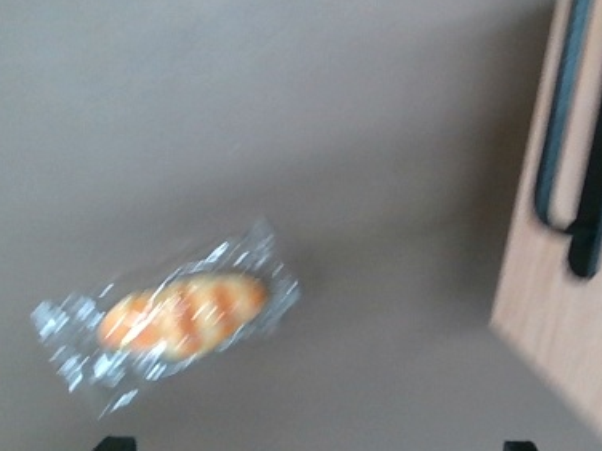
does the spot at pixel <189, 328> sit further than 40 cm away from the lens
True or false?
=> true
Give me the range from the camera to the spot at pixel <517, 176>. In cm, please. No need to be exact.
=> 55
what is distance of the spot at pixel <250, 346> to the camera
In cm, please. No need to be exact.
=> 55
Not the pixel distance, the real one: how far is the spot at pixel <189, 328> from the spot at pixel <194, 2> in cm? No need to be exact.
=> 26
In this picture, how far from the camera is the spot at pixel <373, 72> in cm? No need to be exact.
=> 51
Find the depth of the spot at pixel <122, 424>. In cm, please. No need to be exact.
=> 55
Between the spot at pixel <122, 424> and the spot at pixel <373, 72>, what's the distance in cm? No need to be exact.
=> 37
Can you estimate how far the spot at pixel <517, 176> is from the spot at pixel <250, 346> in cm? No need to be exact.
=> 28
